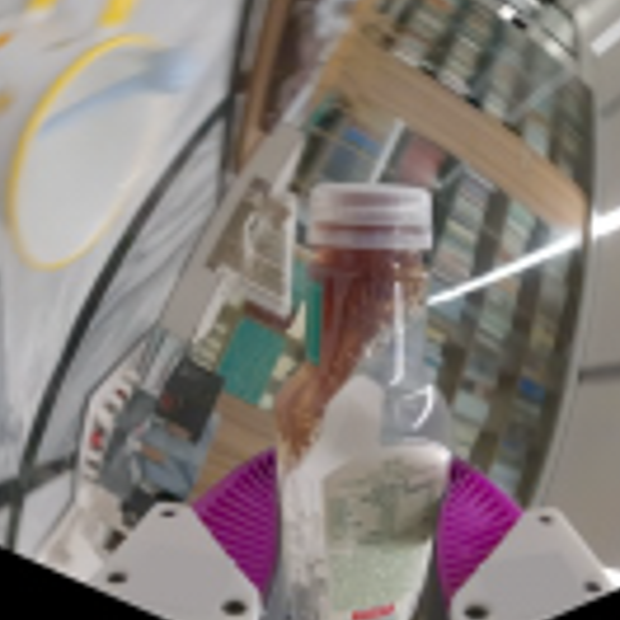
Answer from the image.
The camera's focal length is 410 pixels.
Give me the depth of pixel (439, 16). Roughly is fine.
Around 3.2 m.
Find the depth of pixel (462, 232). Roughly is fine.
Estimated at 2.8 m.
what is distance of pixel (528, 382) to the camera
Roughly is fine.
Pixel (528, 382) sits about 2.7 m away.
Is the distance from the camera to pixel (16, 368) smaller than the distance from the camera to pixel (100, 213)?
no
